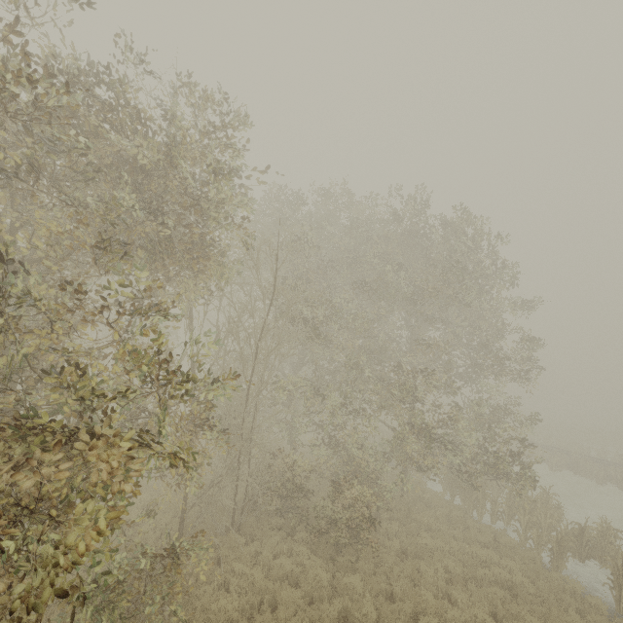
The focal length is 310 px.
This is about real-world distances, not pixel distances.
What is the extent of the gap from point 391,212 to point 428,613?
1454 centimetres

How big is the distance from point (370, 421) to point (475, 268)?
813cm

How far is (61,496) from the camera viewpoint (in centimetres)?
368

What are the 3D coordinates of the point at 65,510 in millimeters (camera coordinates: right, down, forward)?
(-3044, 2465, 3857)

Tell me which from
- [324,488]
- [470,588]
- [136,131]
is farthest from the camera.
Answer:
[324,488]

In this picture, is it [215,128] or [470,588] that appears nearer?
[215,128]

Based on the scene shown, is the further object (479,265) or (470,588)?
(479,265)

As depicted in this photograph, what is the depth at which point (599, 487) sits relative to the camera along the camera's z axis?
912 inches

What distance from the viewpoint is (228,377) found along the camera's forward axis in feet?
19.0

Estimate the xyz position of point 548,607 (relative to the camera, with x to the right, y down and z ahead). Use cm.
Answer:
(669, 836, 879)

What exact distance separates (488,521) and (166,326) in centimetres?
1745

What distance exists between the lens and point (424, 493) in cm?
1581

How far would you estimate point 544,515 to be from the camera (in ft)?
44.8

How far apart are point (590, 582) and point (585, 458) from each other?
17750 mm

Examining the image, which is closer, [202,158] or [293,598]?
[202,158]

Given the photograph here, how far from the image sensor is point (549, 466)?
25234mm

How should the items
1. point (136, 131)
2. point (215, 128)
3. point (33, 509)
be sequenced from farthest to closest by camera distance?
1. point (215, 128)
2. point (136, 131)
3. point (33, 509)

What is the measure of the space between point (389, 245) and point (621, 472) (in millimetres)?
25216

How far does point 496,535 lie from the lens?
44.0 ft

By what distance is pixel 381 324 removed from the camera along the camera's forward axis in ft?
56.7

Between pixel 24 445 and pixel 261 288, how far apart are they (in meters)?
5.87

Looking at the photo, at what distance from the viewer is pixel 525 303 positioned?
1537cm

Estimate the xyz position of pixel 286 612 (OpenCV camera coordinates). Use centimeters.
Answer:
(-63, 767, 793)
